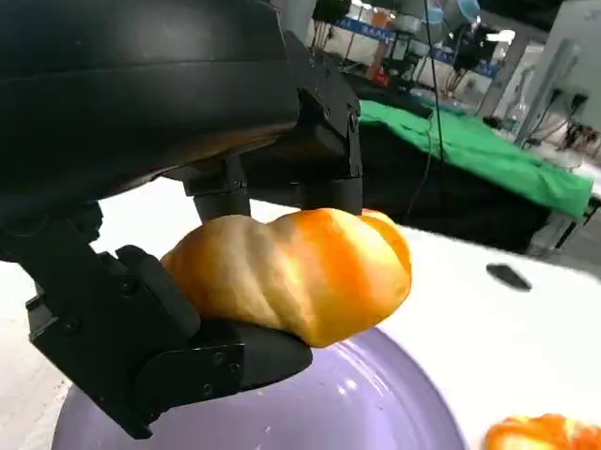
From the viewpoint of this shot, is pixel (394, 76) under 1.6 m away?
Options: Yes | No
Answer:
Yes
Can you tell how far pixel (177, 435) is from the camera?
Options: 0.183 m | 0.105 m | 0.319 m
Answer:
0.183 m
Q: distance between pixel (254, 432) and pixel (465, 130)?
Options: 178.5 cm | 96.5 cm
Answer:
96.5 cm
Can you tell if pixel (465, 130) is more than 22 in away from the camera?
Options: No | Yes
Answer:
Yes
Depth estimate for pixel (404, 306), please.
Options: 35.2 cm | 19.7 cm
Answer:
35.2 cm
